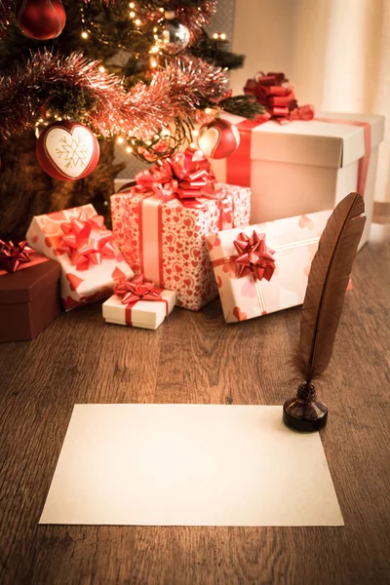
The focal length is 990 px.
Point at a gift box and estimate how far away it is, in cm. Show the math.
Position in the image: (305, 163)
Edges: (215, 173), (377, 155)
Apparent size = sqrt((377 - 215)^2 + (173 - 155)^2) = 163 px
True size: about 28.0 cm
Distance from the camera = focal length * true size / apparent size = 990 * 28.0 / 163 = 170.1 cm
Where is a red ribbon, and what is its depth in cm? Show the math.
Position in the image: (184, 182)
Edges: (142, 171), (231, 201)
Apparent size = sqrt((231 - 142)^2 + (201 - 171)^2) = 94 px
True size: about 15.2 cm
Distance from the camera = focal length * true size / apparent size = 990 * 15.2 / 94 = 160.1 cm
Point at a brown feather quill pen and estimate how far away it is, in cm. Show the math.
Position in the image: (324, 310)
Edges: (296, 429), (351, 193)
Apparent size = sqrt((351 - 296)^2 + (429 - 193)^2) = 242 px
True size: about 30.1 cm
Distance from the camera = focal length * true size / apparent size = 990 * 30.1 / 242 = 123.1 cm
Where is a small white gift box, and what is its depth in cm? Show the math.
Position in the image: (139, 307)
Edges: (102, 311), (175, 304)
Apparent size = sqrt((175 - 102)^2 + (311 - 304)^2) = 73 px
True size: about 11.3 cm
Distance from the camera = focal length * true size / apparent size = 990 * 11.3 / 73 = 153.2 cm
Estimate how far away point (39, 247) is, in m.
1.59
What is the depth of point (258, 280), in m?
1.56
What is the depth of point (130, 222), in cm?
163.1
